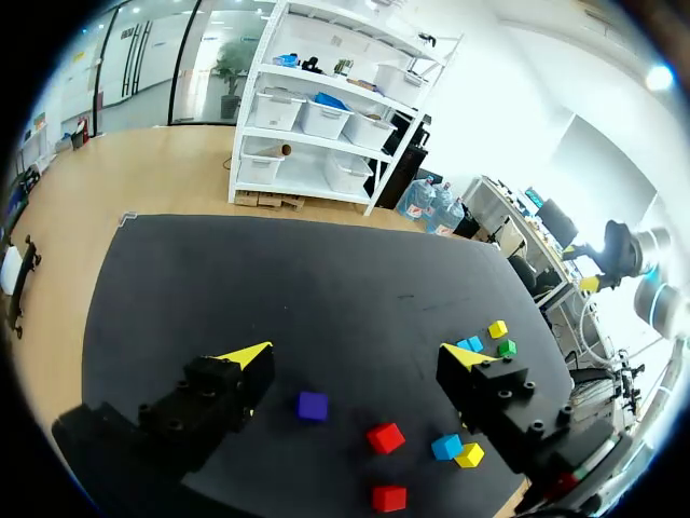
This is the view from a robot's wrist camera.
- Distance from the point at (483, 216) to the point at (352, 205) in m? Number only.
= 2.07
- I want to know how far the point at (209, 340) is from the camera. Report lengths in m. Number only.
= 0.22
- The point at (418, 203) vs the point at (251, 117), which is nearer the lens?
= point at (251, 117)
